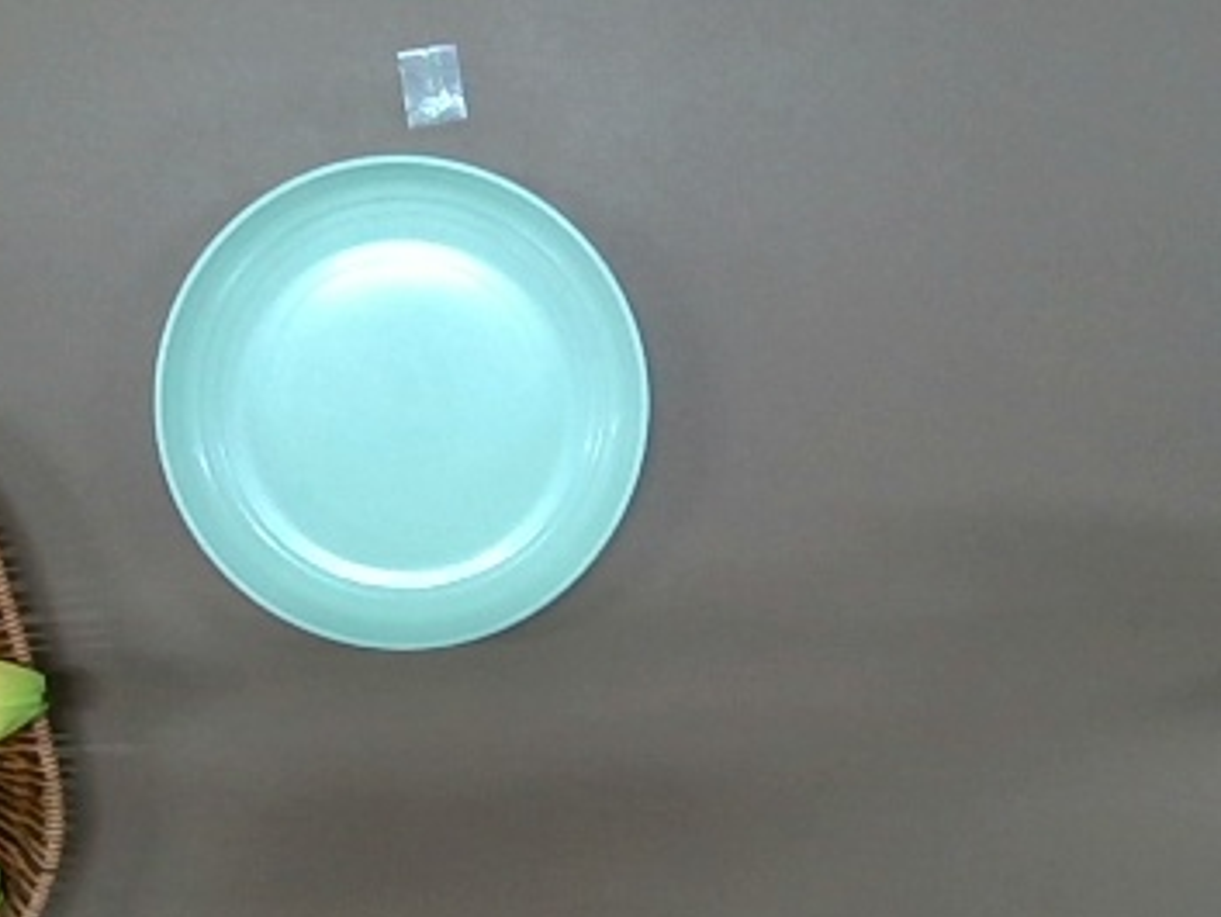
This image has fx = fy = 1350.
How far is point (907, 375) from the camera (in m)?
0.56
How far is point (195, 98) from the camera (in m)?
0.54
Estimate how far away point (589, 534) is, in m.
0.55
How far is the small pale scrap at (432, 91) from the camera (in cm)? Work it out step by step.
Actual span ≈ 3.3 cm
Endpoints: (426, 45), (438, 127)
Apparent span = √((438 - 426)² + (127 - 45)²) = 83 px
Depth = focal length · actual span / apparent span = 1350 · 3.3 / 83 = 53.7 cm
